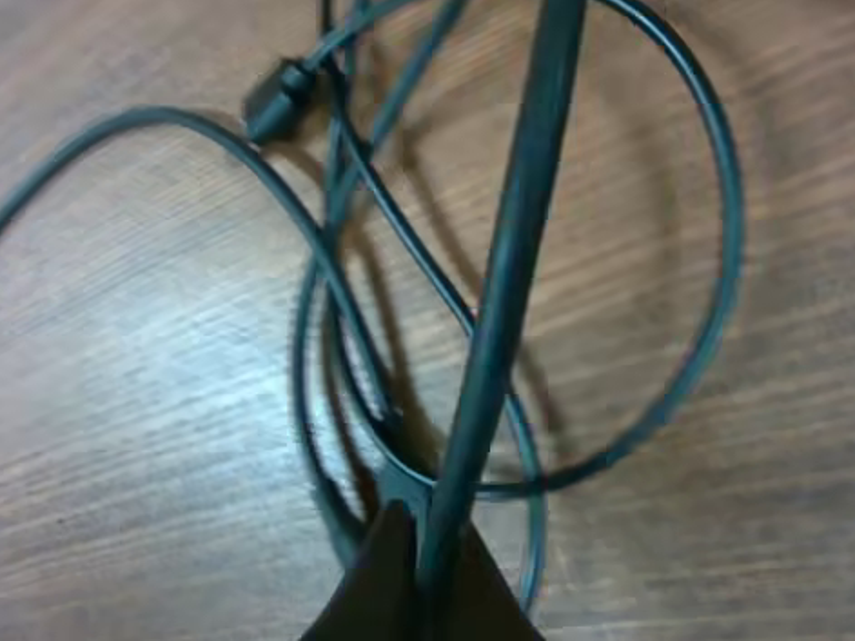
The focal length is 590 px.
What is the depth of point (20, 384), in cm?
19.0
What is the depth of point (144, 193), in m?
0.173
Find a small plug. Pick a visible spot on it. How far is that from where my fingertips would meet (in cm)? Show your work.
Where the fingertips would meet: at (424, 529), depth ≈ 9.5 cm
Small plug: at (276, 102), depth ≈ 14.5 cm
Forward = object depth - fingertip depth = 14.5 - 9.5 = 5.0 cm
Right of the fingertips ≈ -3.7 cm
Down from the fingertips ≈ -8.7 cm
Straight-line distance = √(forward² + right² + down²) = √(5.0² + (-3.7)² + (-8.7)²) = 10.7 cm
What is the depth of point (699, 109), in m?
0.116
